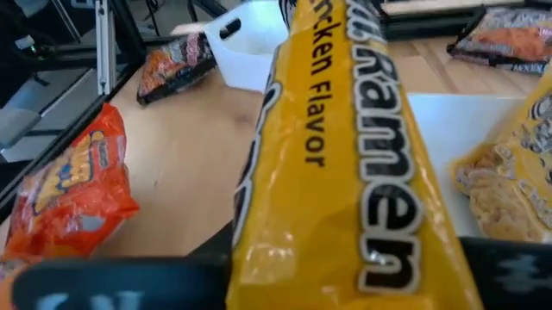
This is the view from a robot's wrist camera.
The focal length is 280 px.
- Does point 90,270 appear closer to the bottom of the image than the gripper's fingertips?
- Yes.
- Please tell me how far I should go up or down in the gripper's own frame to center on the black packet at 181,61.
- 3.9 centimetres up.
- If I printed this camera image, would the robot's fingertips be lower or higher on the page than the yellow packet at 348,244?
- Higher.
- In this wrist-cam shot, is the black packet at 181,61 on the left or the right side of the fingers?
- Left.
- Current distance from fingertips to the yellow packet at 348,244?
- 5.8 centimetres.
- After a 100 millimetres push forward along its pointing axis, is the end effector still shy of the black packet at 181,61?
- Yes.
